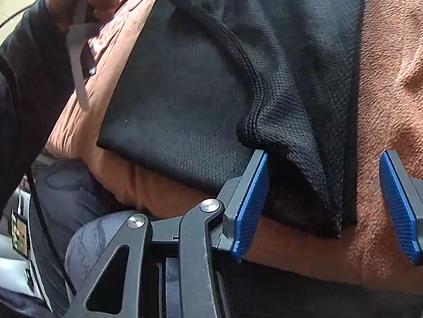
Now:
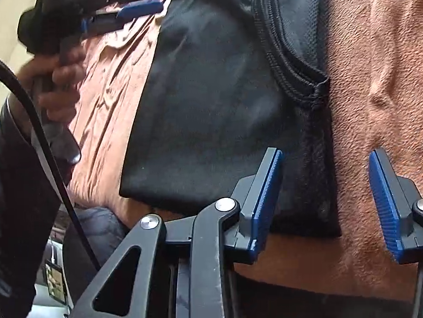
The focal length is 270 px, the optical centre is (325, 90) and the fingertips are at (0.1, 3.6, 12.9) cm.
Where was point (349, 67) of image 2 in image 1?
[380, 41]
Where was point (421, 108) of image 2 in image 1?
out of view
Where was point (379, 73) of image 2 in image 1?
[412, 52]
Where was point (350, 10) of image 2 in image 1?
out of view
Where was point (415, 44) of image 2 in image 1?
out of view
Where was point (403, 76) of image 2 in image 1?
out of view
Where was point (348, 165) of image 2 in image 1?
[371, 141]
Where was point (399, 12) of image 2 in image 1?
out of view
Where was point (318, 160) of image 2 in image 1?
[335, 140]
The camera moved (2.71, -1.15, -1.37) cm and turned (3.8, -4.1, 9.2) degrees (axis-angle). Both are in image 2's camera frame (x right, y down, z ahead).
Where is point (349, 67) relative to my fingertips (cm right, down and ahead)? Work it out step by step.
Same point in image 1: (380, 41)
Lens distortion: small
Corrected for the turn = (380, 41) rotated by (-3.8, 4.1, -9.2) degrees = (392, 49)
Shift in x = 392 - 349 = 43 px
Pixels from centre = 392 - 325 = 67 px
Depth = (focal length * move right - pixels from centre * move ahead) / shift = (270 * 2.71 - 67 * (-1.37)) / 43 = (731.7 - (-91.79)) / 43 = 823.49 / 43 = 19.2 cm
Right of the camera = (x - centre x) * depth / focal length = (349 - 325) * 19.2 / 270 = 1.7 cm
Down from the camera = (y - centre y) * depth / focal length = (67 - 90) * 19.2 / 270 = -1.6 cm
Offset = (right, down, depth) - fingertips = (1.7, -1.6, 19.2) - (0.1, 3.6, 12.9) = (1.6, -5.2, 6.3) cm
Is that point where the fingertips would close? no
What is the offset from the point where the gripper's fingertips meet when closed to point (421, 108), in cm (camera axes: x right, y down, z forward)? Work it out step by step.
Same point in image 1: out of view, so can't triangulate
Estimated depth ~ 14.9 cm
Right of the camera ~ 5.6 cm
Down from the camera ~ 1.0 cm
Offset = (right, down, depth) - fingertips = (5.6, 1.0, 14.9) - (0.1, 3.6, 12.9) = (5.5, -2.6, 2.0) cm
Is that point where the fingertips would close? no
